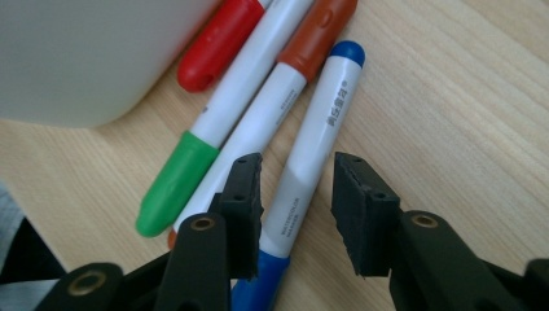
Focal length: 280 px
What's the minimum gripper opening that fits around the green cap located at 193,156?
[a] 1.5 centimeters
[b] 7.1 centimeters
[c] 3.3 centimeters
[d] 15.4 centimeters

[a]

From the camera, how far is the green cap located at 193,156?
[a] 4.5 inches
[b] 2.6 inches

[a]

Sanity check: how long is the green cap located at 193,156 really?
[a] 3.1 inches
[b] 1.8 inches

[b]

